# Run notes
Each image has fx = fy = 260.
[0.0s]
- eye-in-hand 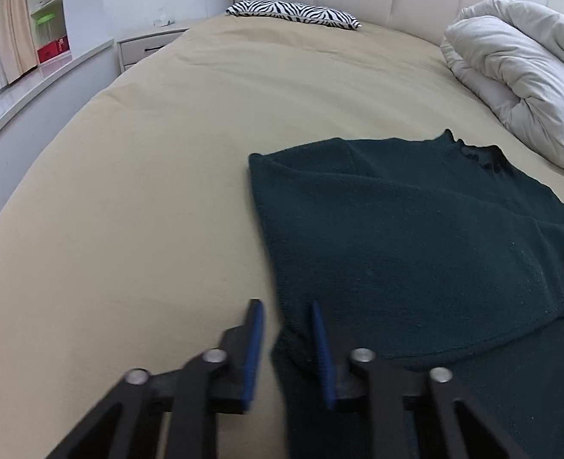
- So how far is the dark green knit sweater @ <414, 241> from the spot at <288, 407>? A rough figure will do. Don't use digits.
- Twelve centimetres
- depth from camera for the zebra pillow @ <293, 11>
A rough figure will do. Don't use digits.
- Eighty-five centimetres
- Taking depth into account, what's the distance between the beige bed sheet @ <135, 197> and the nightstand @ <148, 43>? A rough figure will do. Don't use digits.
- One hundred forty-six centimetres
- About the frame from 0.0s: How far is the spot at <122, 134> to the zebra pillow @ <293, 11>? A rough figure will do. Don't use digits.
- One hundred seven centimetres
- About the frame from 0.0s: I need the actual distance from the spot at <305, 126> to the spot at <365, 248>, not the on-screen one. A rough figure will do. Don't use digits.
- Fifteen centimetres
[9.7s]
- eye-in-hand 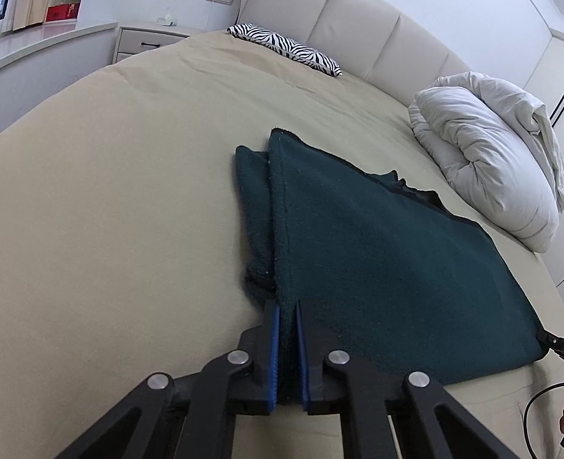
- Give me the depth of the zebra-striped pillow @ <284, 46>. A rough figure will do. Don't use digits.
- One hundred two centimetres
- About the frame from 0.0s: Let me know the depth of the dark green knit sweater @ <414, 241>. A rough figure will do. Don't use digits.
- Fifteen centimetres
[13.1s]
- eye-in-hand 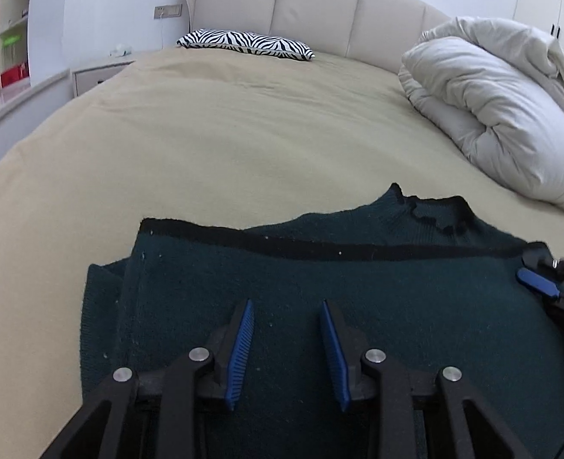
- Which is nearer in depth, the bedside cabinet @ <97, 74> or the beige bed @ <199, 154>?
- The beige bed
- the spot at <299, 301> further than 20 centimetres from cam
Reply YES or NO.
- NO
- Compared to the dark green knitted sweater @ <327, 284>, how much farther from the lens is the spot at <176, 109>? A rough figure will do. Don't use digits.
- Seventeen centimetres
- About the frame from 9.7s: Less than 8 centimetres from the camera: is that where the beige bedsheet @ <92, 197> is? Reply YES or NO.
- NO
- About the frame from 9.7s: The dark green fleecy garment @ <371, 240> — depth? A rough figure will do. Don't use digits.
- Twenty centimetres
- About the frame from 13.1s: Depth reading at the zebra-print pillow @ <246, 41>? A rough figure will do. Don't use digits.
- Eighty-nine centimetres
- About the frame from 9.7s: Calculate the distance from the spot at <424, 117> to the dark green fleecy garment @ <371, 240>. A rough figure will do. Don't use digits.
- Seventy-eight centimetres
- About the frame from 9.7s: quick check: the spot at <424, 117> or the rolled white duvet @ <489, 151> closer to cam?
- The rolled white duvet @ <489, 151>
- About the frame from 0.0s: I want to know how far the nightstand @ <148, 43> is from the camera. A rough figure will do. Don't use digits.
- One hundred three centimetres
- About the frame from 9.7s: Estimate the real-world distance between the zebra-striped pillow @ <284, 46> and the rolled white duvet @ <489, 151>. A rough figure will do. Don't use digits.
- Ninety-nine centimetres
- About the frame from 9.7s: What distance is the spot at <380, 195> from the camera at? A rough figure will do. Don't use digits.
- Twenty-eight centimetres
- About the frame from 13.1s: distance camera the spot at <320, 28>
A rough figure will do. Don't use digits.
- One hundred ten centimetres
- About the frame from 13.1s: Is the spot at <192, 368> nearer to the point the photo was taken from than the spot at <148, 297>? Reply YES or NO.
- YES
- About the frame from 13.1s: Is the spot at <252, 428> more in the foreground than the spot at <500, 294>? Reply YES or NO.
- YES
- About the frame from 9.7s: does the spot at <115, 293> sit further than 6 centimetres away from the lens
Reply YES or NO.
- YES
